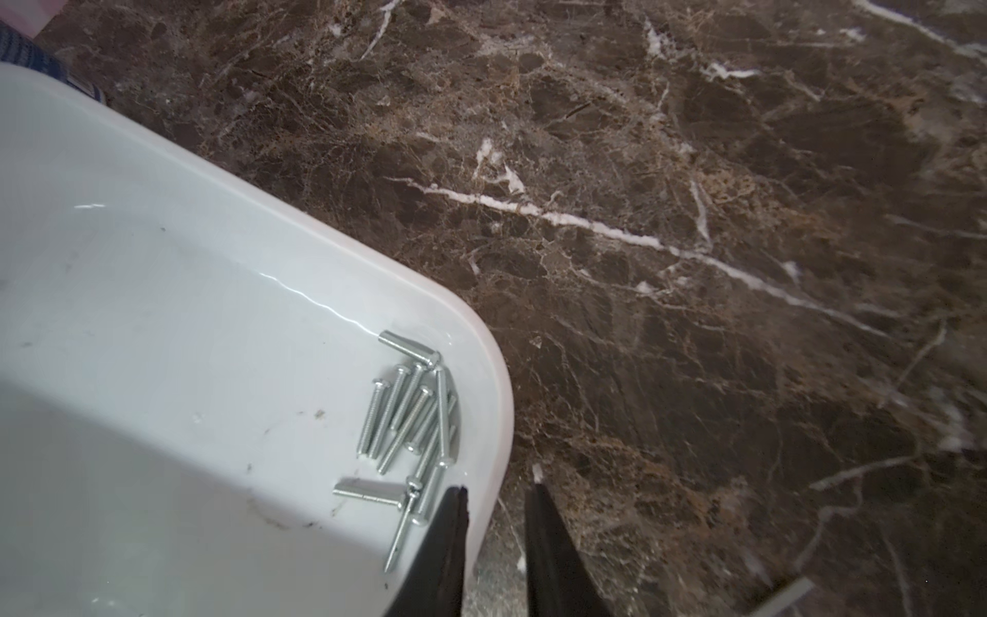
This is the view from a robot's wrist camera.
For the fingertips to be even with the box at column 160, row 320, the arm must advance 10.2 cm.
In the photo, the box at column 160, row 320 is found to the left of the gripper.
